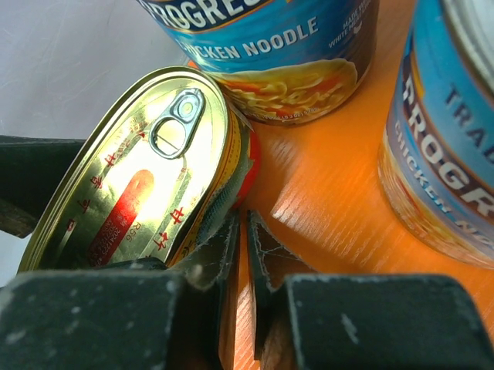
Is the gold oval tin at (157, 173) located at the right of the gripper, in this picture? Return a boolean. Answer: False
